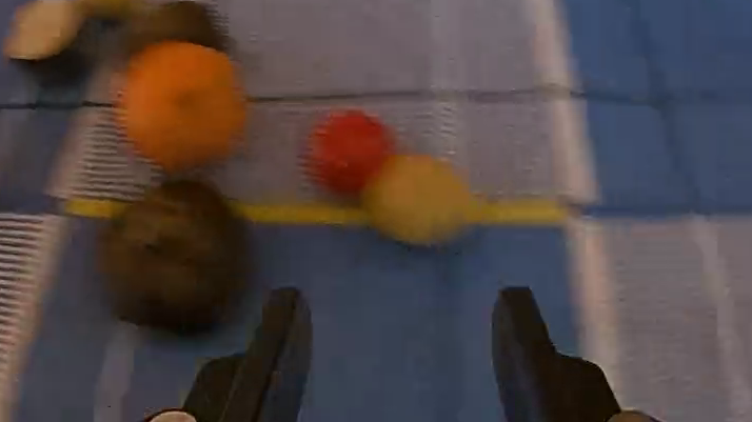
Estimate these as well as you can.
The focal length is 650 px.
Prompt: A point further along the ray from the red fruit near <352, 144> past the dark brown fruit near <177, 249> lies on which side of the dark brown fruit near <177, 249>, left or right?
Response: left

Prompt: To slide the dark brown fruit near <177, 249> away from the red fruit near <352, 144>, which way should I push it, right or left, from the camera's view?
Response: left

